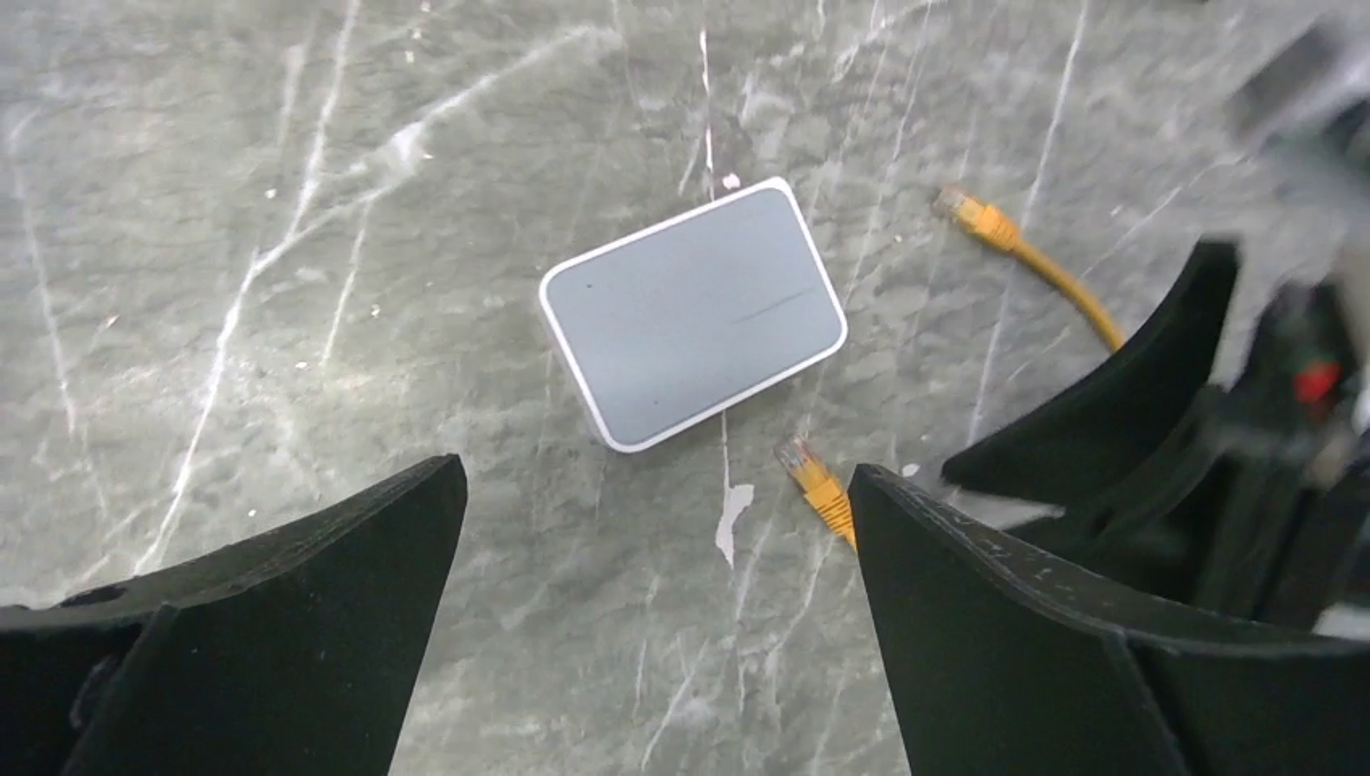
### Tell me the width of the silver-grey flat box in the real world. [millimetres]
~69 mm

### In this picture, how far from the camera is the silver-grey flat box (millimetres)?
~248 mm

